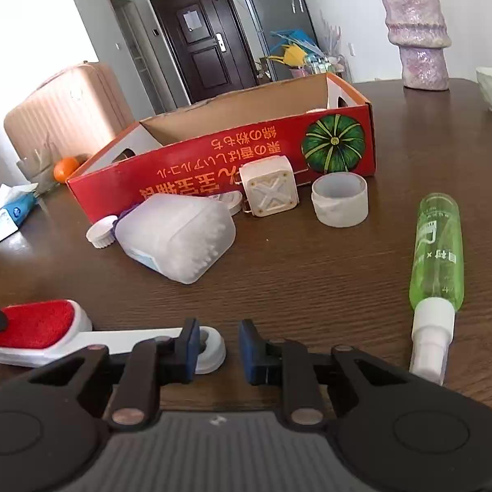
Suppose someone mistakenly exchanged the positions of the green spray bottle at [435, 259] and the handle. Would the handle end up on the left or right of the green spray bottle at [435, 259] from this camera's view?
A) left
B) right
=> B) right
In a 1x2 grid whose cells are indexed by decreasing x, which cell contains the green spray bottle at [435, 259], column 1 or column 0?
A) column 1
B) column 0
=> B) column 0
